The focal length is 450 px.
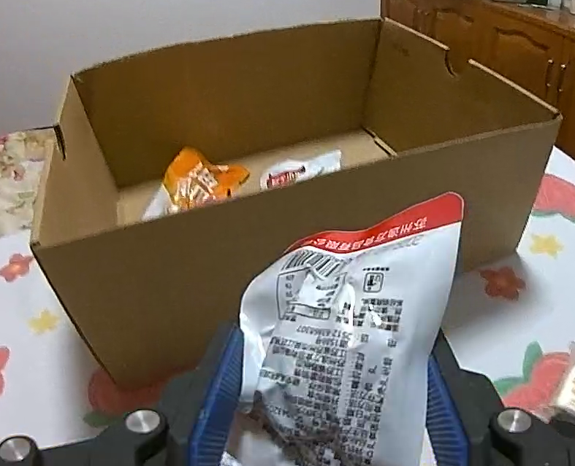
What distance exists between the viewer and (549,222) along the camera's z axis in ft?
1.121

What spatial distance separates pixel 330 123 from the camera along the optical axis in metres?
0.456

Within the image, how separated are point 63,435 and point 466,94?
369 millimetres

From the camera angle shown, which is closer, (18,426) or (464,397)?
(464,397)

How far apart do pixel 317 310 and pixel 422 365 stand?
1.15 inches

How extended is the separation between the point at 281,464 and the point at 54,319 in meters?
0.252

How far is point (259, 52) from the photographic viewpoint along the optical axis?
387 mm

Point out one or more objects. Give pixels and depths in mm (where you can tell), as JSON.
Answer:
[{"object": "orange bag", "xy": [202, 184], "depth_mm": 378}, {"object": "silver pouch", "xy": [348, 356], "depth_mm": 103}, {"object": "white pack", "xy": [297, 171]}]

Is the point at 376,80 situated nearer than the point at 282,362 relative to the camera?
No

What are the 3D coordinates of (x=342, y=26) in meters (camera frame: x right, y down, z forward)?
(0.050, -0.198, 0.396)

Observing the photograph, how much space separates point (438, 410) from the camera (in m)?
0.089

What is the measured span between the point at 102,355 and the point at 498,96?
0.307 meters

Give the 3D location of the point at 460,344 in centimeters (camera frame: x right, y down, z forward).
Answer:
(10.8, 7.1, 26.3)

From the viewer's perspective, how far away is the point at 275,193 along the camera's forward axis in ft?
0.638

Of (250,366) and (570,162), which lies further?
(570,162)

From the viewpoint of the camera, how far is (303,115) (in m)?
0.439

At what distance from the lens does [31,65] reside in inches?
65.36

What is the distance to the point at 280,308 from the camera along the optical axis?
120 mm
